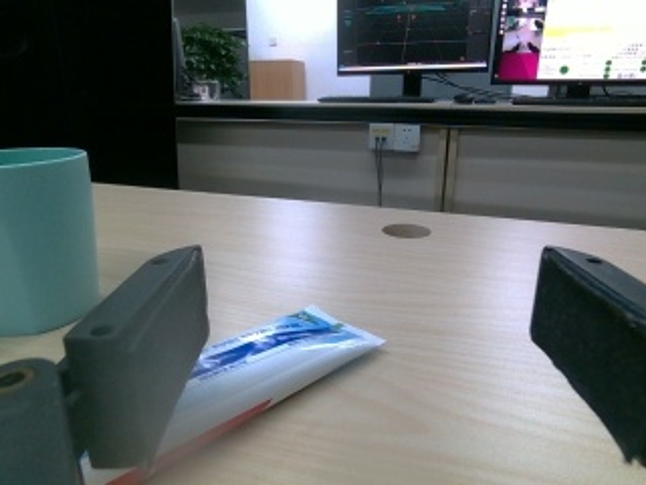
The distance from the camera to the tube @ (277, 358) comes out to 20 cm.
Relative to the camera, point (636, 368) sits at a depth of 7 cm.
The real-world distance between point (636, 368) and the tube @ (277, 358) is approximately 15 cm.
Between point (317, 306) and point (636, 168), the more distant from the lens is point (636, 168).
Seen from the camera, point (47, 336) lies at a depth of 26 cm.
